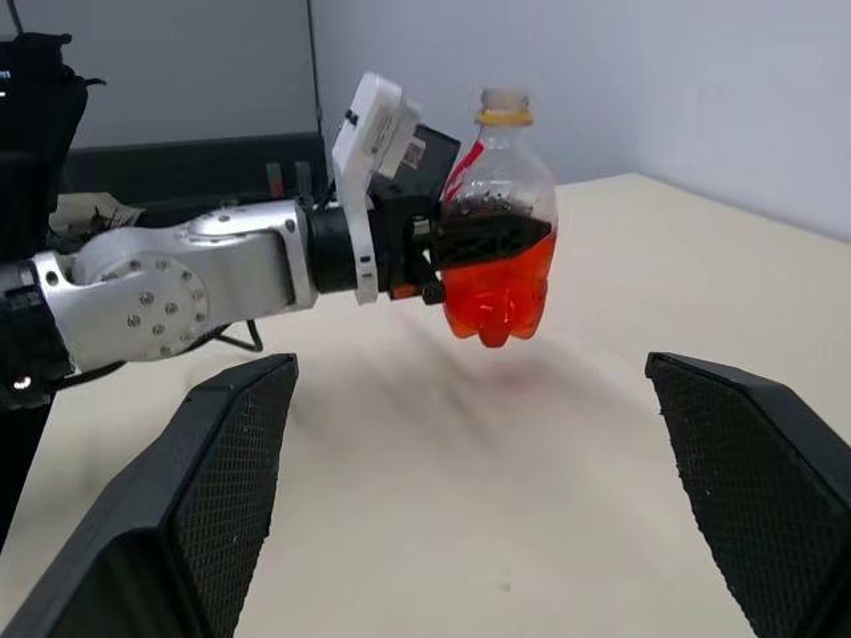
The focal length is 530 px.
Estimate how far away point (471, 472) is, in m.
0.296
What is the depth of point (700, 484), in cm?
8.6
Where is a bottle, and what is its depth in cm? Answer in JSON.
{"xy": [495, 299], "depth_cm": 33.4}
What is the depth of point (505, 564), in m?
0.245
